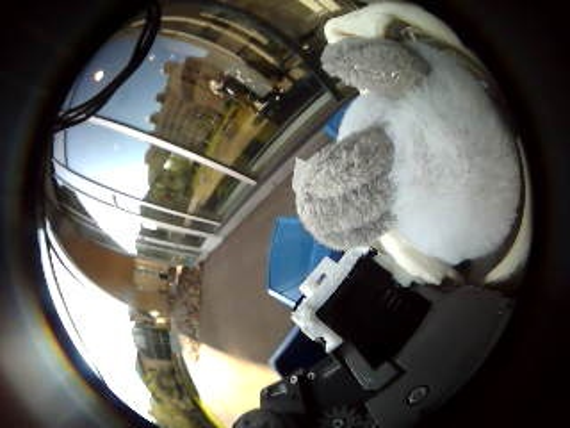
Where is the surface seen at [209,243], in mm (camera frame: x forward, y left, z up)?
(2548, 1556, -687)

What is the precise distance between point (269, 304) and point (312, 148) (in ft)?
5.550

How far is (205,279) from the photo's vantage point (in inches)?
114.38

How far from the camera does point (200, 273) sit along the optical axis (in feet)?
10.633

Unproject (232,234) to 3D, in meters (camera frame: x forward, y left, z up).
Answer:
(2.329, 0.935, -0.436)

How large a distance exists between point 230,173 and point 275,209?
25.75 inches

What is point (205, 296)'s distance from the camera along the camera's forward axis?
268.9 centimetres

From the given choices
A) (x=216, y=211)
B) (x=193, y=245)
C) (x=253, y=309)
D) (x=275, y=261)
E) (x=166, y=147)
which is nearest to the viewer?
(x=275, y=261)

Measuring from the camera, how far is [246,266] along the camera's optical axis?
1.738m

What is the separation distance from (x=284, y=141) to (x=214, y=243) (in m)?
2.355

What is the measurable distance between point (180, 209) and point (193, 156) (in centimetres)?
102.6

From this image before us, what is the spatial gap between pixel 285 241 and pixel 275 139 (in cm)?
111.9

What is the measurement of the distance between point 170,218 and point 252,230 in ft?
4.996

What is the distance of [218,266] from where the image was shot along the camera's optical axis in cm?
247.5

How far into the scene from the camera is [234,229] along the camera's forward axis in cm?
229.0

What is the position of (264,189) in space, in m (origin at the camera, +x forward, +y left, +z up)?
(1.663, 0.248, 0.252)

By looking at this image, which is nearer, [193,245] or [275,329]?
[275,329]

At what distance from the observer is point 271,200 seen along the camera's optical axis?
171.6cm

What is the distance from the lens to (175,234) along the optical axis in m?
2.345

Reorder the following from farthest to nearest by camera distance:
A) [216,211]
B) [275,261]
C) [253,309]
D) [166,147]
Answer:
[216,211] > [253,309] > [166,147] > [275,261]

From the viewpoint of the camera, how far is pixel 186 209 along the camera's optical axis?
70.01 inches

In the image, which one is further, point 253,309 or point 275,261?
point 253,309
